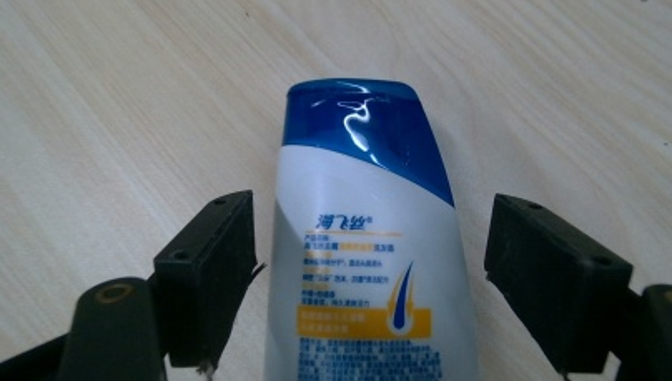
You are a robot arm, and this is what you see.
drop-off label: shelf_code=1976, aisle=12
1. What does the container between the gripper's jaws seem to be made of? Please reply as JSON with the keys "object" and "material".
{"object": "container", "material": "plastic"}
2. The shampoo bottle at (x=366, y=257) or the spot at (x=499, y=117): which one is farther away from the camera?
spot at (x=499, y=117)
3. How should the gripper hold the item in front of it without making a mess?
Grip the sides gently, without squeezing hard
4. How far does the camera sit from the spot at (x=612, y=55), in centimetres? Just the number.
14.1
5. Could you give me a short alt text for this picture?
White and blue bottle between black gripper jaws
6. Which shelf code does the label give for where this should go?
The label gives shelf code 1976.
